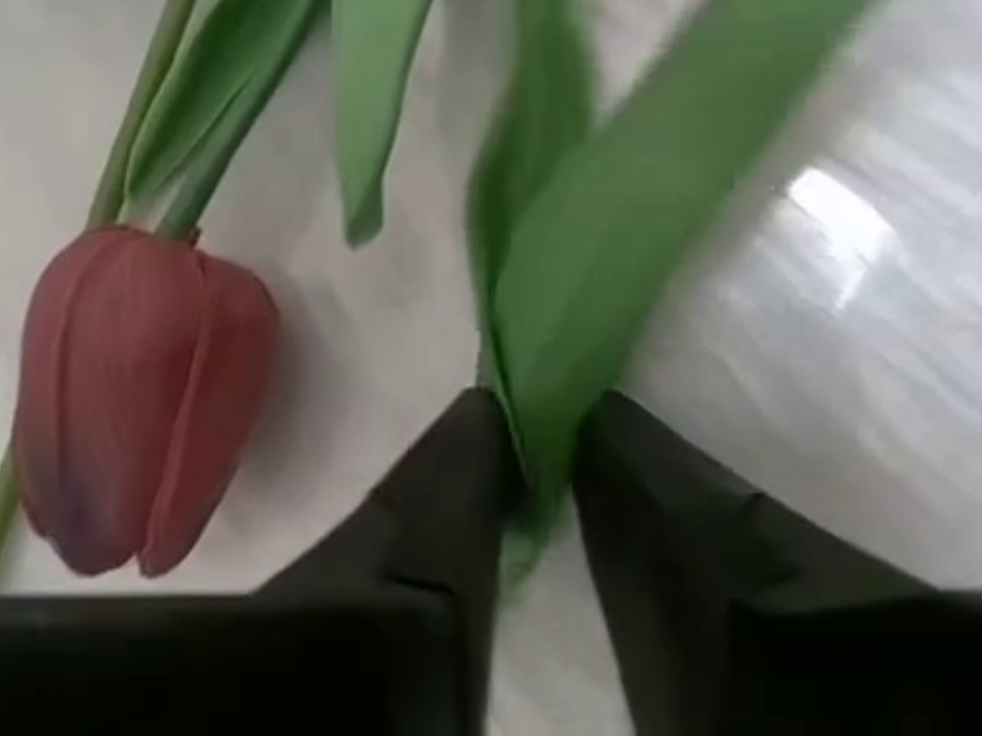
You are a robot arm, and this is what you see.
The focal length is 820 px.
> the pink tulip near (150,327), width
~1.1 inches
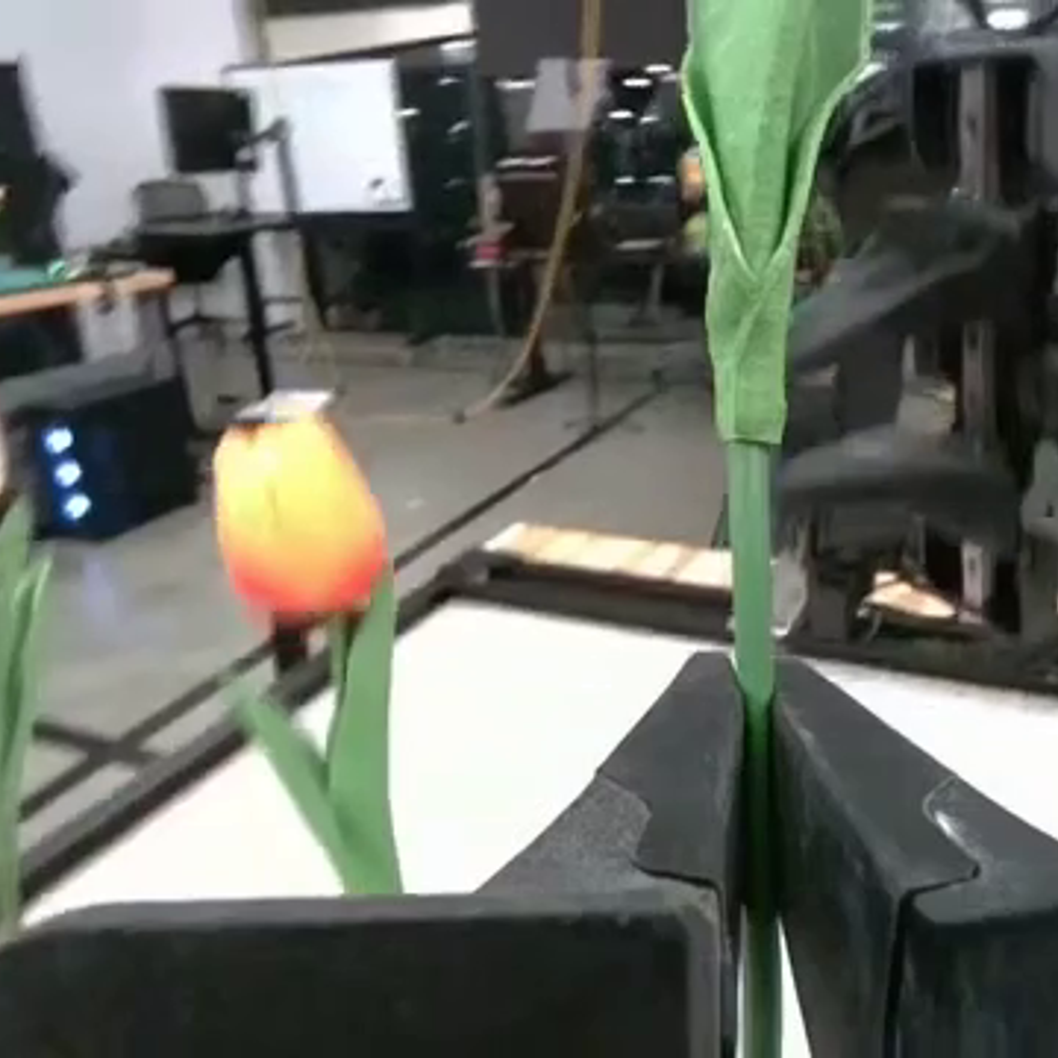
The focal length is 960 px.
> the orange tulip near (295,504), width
~1.4 inches
